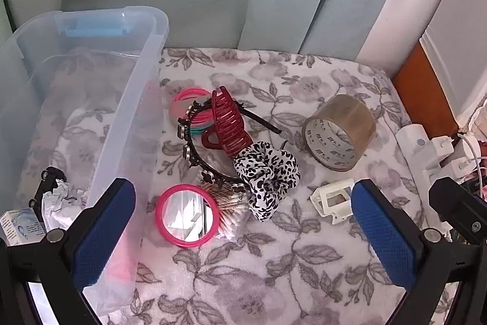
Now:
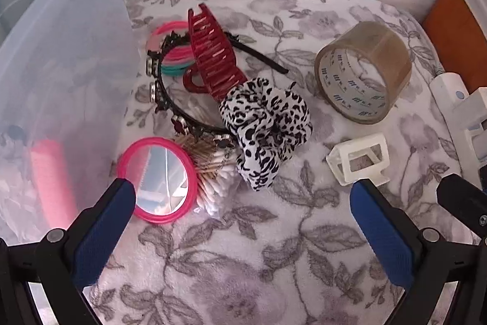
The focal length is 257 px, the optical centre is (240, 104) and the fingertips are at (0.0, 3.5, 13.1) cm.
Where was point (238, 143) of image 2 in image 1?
[250, 189]
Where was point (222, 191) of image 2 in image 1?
[237, 222]
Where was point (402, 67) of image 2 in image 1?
[369, 129]
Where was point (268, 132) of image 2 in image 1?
[270, 181]
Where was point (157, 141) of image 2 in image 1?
[188, 187]
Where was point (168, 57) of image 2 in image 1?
[191, 122]
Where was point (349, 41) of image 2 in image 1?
[327, 114]
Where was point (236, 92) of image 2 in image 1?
[246, 152]
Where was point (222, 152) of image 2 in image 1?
[236, 195]
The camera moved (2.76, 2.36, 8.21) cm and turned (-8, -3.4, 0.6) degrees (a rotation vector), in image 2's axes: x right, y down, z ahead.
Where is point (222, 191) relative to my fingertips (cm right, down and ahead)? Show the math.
Same point in image 1: (237, 222)
Lens distortion: small
With the camera's turn undone = (237, 222) rotated by (8, 3.4, -0.6) degrees = (253, 181)
Shift in x = 253 − 222 = 31 px
Pixels from centre = 253 − 240 = 13 px
Depth = (focal length × move right − pixels from centre × move ahead) ÷ shift = (257 × 2.76 − 13 × 8.21) ÷ 31 = (709.32 − 106.73) ÷ 31 = 602.59 ÷ 31 = 19.4 cm
Right of the camera ≈ -1.4 cm
Down from the camera ≈ 6.9 cm
From the fingertips = (right, down, depth) − fingertips = (-1.4, 6.9, 19.4) − (0.0, 3.5, 13.1) = (-1.4, 3.4, 6.3) cm
Would closing now pinch that exact spot? no
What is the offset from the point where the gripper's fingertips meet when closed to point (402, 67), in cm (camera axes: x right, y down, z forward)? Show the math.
Same point in image 1: (369, 129)
Lens distortion: too large to triangulate
Estimated depth ≈ 19.0 cm
Right of the camera ≈ 14.1 cm
Down from the camera ≈ -3.2 cm
From the fingertips = (right, down, depth) − fingertips = (14.1, -3.2, 19.0) − (0.0, 3.5, 13.1) = (14.1, -6.7, 5.9) cm
Would closing now pinch that exact spot? no
